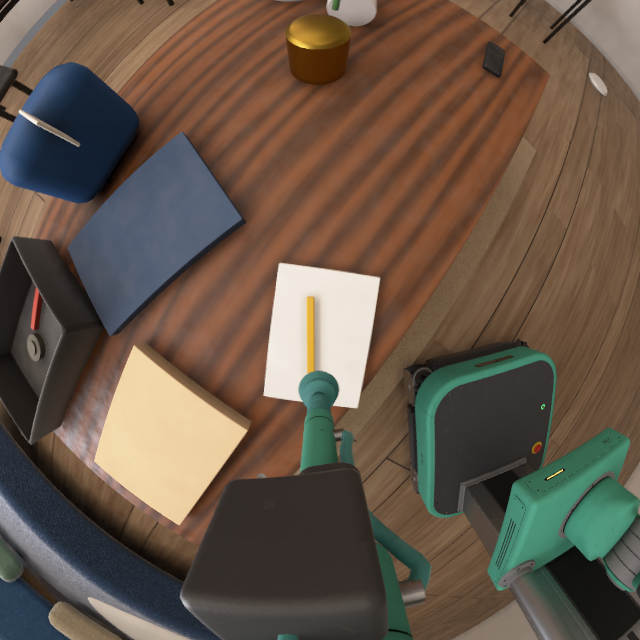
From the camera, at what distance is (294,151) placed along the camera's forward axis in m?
0.420

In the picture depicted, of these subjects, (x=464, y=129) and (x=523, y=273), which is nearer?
(x=464, y=129)

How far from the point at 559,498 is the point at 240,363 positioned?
0.611 m

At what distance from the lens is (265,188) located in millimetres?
428

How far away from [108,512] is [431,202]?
2011 mm

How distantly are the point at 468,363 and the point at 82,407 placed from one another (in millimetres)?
1030

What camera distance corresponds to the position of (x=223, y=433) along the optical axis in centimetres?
44.2

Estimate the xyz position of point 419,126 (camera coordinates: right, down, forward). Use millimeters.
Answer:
(181, -353, 414)

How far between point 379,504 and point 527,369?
80.7cm

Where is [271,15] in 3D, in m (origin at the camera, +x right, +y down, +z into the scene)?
(-0.110, -0.689, 0.370)

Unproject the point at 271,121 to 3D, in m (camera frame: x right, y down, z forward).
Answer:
(-0.085, -0.349, 0.412)

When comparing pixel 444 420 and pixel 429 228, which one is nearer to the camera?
pixel 429 228

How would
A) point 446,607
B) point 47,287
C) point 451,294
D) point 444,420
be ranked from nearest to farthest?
point 47,287 < point 444,420 < point 451,294 < point 446,607

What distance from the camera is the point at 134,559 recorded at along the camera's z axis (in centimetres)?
83.3

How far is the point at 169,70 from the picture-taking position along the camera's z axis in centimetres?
38.6

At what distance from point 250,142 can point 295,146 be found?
0.080 meters

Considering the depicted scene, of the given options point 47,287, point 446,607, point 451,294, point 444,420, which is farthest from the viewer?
point 446,607

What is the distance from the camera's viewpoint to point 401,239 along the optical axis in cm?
44.0

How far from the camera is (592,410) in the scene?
3.255 feet

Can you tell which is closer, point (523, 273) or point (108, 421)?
point (108, 421)

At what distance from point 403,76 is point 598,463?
0.827 meters

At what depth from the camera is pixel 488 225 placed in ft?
2.851

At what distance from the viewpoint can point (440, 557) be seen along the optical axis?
1084 millimetres
